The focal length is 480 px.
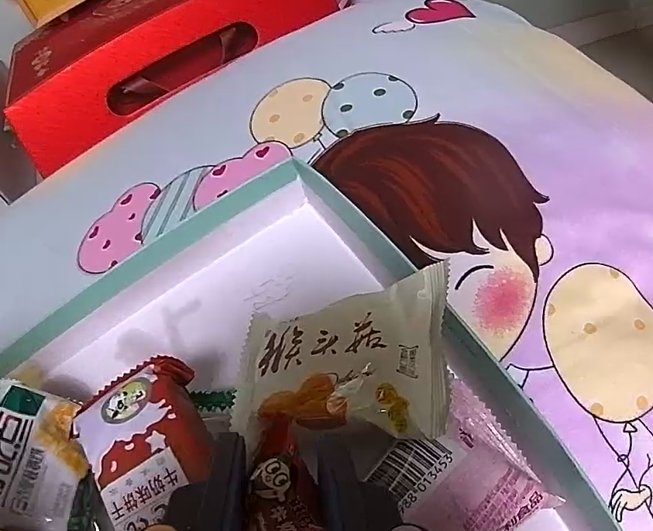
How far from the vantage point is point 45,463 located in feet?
0.485

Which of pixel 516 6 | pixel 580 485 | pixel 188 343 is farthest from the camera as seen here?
pixel 516 6

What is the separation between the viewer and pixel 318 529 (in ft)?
0.338

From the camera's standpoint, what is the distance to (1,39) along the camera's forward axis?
0.491 m

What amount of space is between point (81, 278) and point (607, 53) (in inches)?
50.45

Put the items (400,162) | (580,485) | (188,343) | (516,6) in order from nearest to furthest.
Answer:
(580,485)
(188,343)
(400,162)
(516,6)

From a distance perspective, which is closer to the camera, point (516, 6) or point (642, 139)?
point (642, 139)

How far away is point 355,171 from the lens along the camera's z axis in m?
0.239

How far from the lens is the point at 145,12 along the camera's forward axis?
0.388 meters

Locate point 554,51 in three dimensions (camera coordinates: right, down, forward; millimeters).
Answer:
(157, -148, 275)

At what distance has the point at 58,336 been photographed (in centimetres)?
21.3

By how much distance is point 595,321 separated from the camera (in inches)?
6.68

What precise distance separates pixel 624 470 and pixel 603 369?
40 millimetres

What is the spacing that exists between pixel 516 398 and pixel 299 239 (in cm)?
13.0

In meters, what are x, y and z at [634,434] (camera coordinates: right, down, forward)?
(0.116, 0.057, 0.141)

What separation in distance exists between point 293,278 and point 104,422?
0.354ft

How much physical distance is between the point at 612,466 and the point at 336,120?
0.725 ft

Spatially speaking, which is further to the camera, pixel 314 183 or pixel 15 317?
pixel 15 317

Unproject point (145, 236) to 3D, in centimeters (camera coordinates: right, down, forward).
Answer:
(-10.4, -1.9, 26.2)

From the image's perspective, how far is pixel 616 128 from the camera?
0.226 metres

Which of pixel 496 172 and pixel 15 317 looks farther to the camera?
pixel 15 317

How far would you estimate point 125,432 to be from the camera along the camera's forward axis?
13.7cm

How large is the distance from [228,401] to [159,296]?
78 mm
